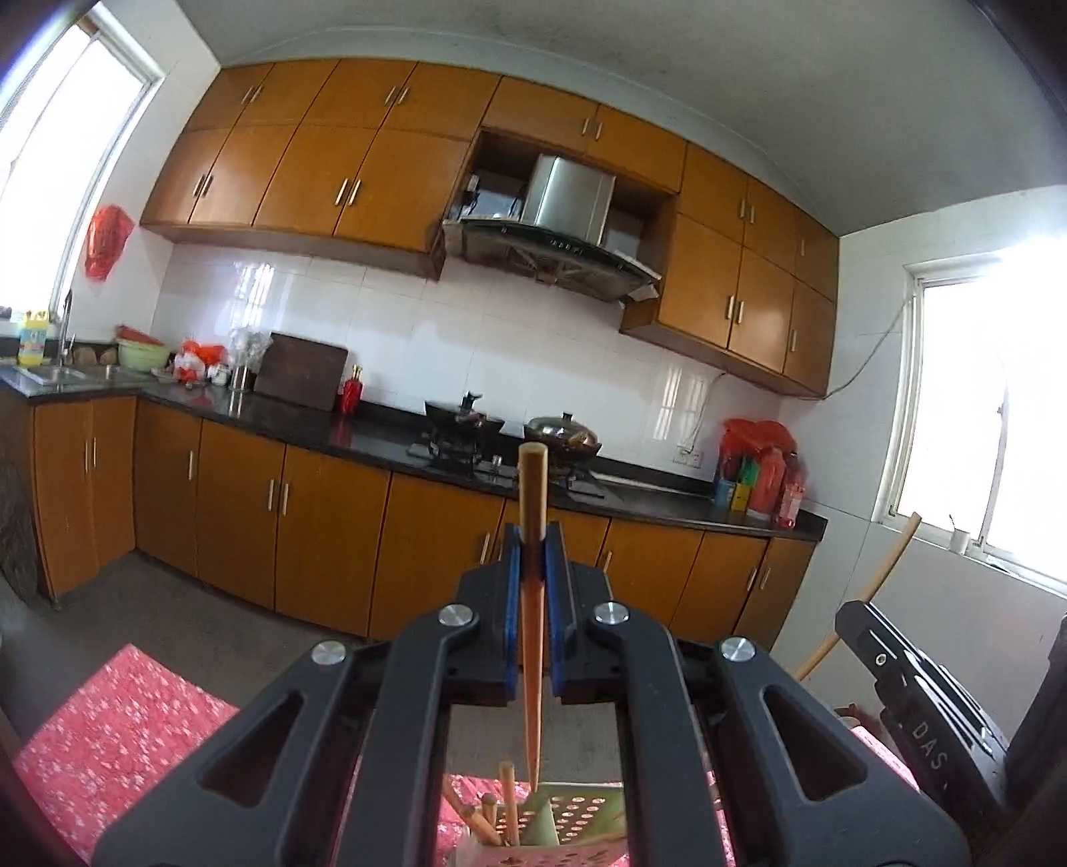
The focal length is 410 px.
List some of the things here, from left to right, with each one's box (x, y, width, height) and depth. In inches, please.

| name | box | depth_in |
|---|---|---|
| wooden cabinet | [189, 125, 106, 102] | 45.7 |
| wooden cabinet | [195, 421, 90, 187] | 45.0 |
| wooden cabinet | [253, 124, 122, 111] | 48.5 |
| dark brown cutting board | [254, 332, 94, 79] | 62.4 |
| wooden cabinet | [275, 446, 114, 190] | 47.7 |
| wooden cabinet | [335, 129, 133, 123] | 51.2 |
| wooden cabinet | [369, 474, 134, 165] | 50.4 |
| wooden cabinet | [383, 63, 116, 80] | 49.8 |
| stainless steel range hood | [443, 155, 218, 148] | 52.5 |
| wooden cabinet | [482, 77, 115, 76] | 52.1 |
| wooden cabinet | [599, 519, 103, 107] | 56.2 |
| wooden cabinet | [670, 532, 98, 111] | 58.8 |
| wooden cabinet | [734, 538, 81, 113] | 61.3 |
| wooden cabinet | [784, 280, 52, 115] | 66.5 |

